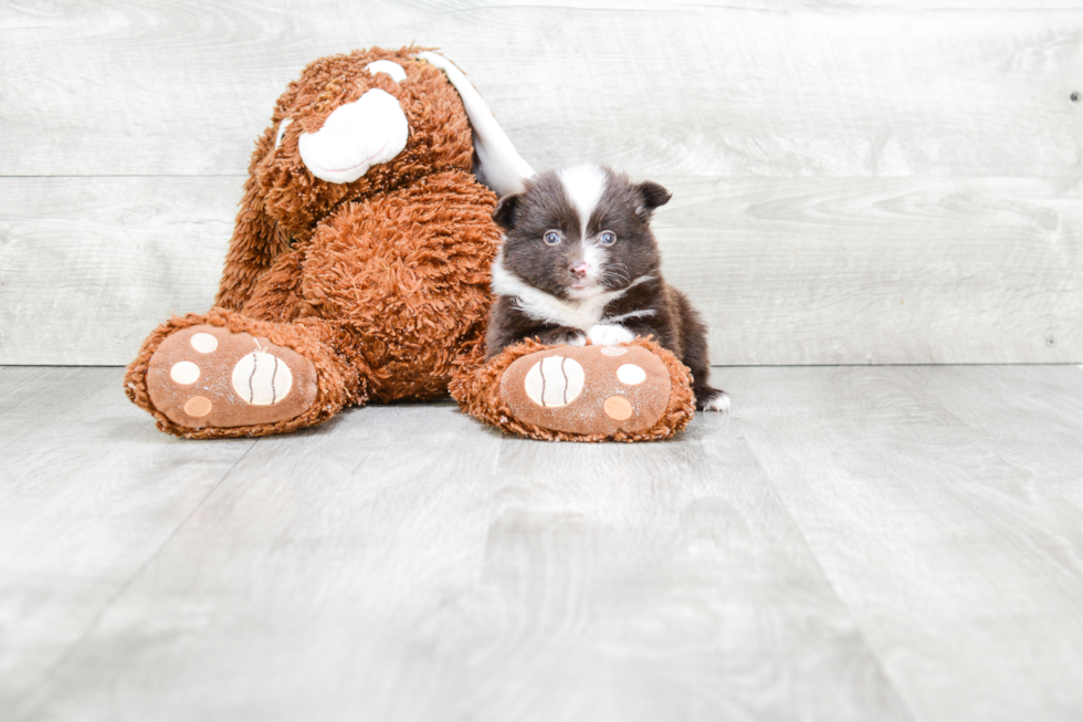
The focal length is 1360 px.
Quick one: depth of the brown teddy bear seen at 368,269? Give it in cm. 92.9cm
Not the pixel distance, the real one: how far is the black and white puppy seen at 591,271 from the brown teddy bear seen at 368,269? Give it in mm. 164mm
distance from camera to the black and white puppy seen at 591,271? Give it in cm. 86.3cm
